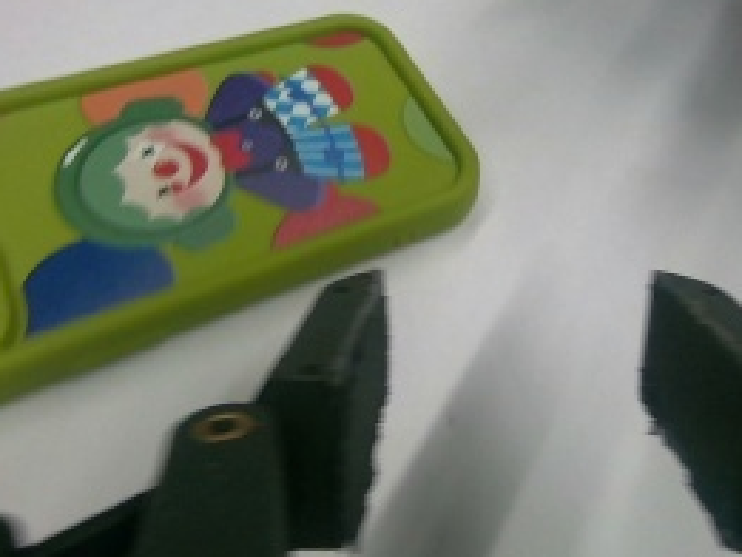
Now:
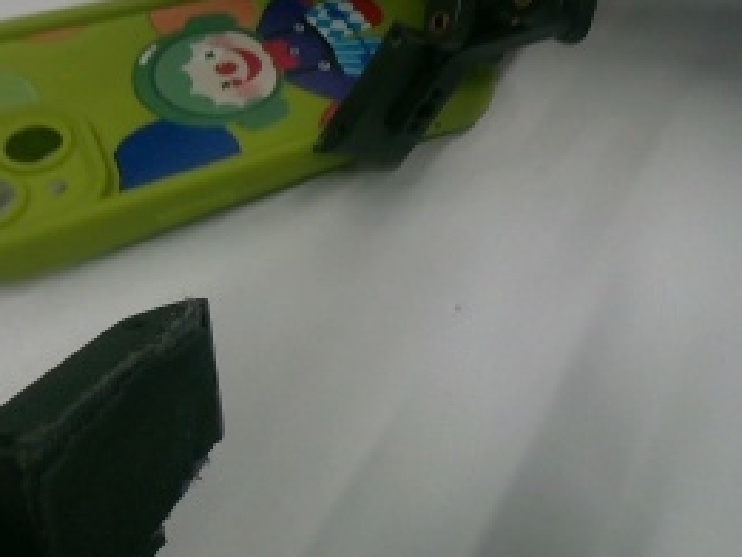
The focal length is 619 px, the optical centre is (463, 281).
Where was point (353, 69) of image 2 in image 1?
[315, 168]
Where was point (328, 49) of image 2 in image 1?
[287, 142]
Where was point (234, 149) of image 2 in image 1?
[168, 277]
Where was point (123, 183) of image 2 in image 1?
[30, 326]
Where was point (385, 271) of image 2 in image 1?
hidden
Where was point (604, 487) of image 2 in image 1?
out of view
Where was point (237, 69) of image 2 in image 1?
[178, 170]
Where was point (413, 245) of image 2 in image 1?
hidden
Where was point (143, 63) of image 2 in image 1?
[68, 165]
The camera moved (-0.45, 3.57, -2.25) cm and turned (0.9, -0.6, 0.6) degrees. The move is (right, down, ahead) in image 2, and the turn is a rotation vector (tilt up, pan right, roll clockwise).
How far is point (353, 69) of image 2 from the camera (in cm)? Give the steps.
Match in image 1: (315, 168)
Lens distortion: small
Corrected for the turn = (315, 168) rotated by (-0.9, 0.6, -0.6) degrees = (321, 180)
Disparity in y = 180 - 69 = 111 px
Pixels from centre = 180 - 281 = -101 px
Depth = (focal length * move down - pixels from centre * move ahead) / disparity = (619 * 3.57 - (-101) * (-2.25)) / 111 = (2209.83 - 227.25) / 111 = 1982.58 / 111 = 17.9 cm
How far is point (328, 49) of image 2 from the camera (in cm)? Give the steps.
Match in image 1: (287, 142)
Lens distortion: small
Corrected for the turn = (287, 142) rotated by (-0.9, 0.6, -0.6) degrees = (293, 154)
Disparity in y = 154 - 49 = 105 px
Pixels from centre = 154 - 281 = -127 px
Depth = (focal length * move down - pixels from centre * move ahead) / disparity = (619 * 3.57 - (-127) * (-2.25)) / 105 = (2209.83 - 285.75) / 105 = 1924.08 / 105 = 18.3 cm
